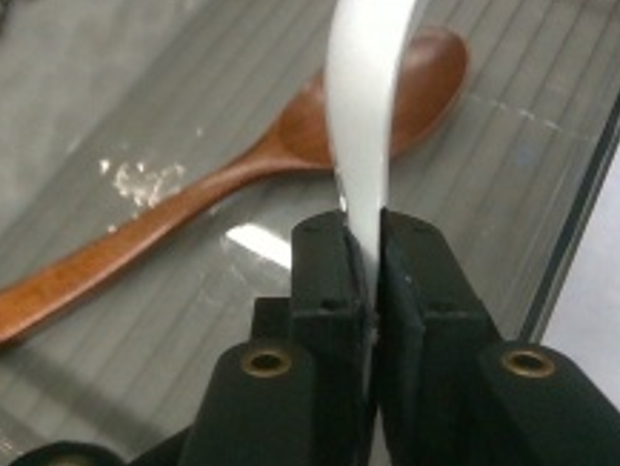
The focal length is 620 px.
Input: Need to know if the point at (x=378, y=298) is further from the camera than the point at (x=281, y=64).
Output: no
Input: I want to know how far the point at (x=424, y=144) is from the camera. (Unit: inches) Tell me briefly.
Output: Roughly 8.0 inches from the viewpoint.
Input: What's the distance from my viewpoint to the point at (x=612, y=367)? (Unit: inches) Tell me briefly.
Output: Roughly 6.6 inches from the viewpoint.
